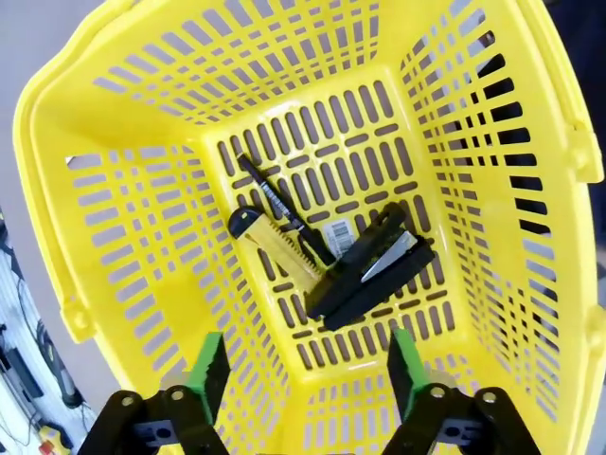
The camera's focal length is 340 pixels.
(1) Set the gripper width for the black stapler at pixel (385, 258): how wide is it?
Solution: 5.3 cm or so.
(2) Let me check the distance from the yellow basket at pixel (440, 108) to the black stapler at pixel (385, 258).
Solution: They're about 12.5 cm apart.
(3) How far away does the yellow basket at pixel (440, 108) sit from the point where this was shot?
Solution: Around 21.2 cm.
